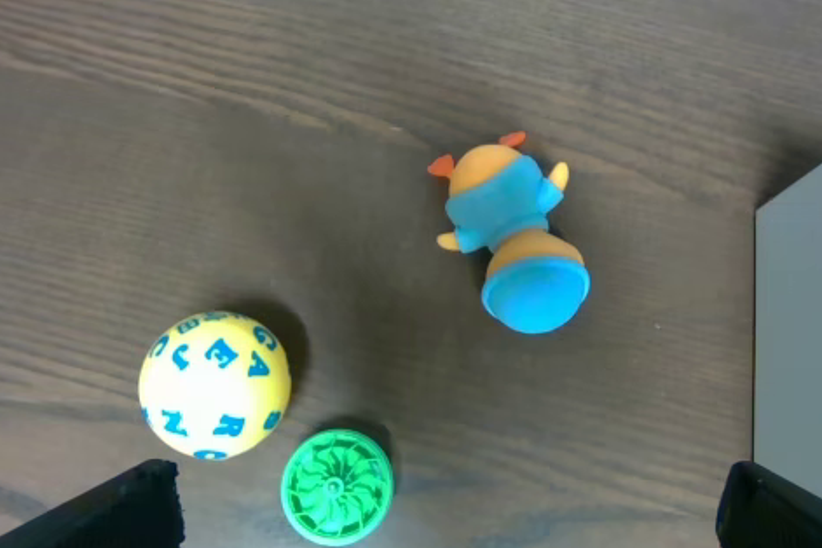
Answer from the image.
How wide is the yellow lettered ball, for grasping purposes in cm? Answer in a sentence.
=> It measures about 6 centimeters.
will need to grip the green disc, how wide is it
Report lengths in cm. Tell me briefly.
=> roughly 5 centimeters
